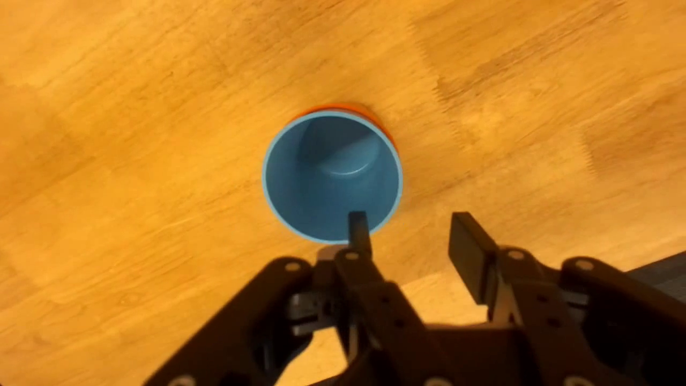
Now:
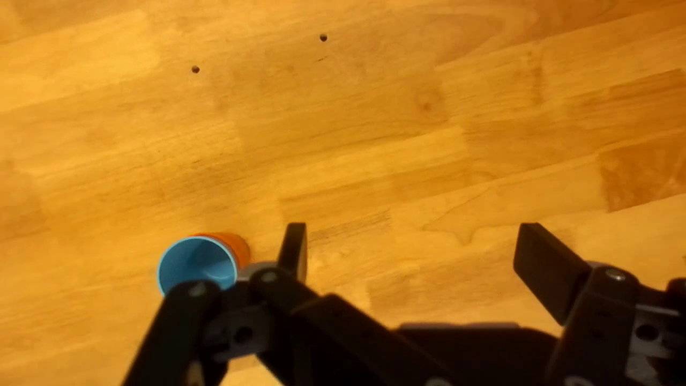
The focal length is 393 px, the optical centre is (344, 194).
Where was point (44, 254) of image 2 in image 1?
[102, 193]
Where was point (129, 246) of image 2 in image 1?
[205, 157]
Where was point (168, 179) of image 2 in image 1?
[223, 37]
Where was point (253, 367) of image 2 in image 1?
[418, 278]
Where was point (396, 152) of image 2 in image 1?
out of view
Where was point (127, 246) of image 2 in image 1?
[202, 158]
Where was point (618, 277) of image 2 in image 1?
on the gripper
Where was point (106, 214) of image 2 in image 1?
[156, 118]
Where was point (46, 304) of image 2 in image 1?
[133, 251]
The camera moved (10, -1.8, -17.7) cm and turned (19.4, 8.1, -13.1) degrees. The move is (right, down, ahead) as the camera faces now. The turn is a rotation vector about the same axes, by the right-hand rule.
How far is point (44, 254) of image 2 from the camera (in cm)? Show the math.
Match in image 1: (102, 193)
Lens distortion: small
Corrected for the turn = (102, 193) rotated by (-19.4, -8.1, 13.1) degrees = (-2, 265)
Parallax in x = -2 - 44 = -46 px
Pixels from centre = -2 - 344 = -346 px
Depth = (focal length × move right - pixels from centre × move ahead) / parallax = (393 × 10 - (-346) × (-17.7)) / (-46) = (3930 - 6124.2) / (-46) = -2194.2 / (-46) = 47.7 cm
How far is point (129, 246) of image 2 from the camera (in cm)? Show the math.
Match in image 1: (205, 157)
Lens distortion: small
Corrected for the turn = (205, 157) rotated by (-19.4, -8.1, 13.1) degrees = (134, 253)
Parallax in y = 253 - 246 = 7 px, too small to triangulate
Depth ≈ 47.9 cm
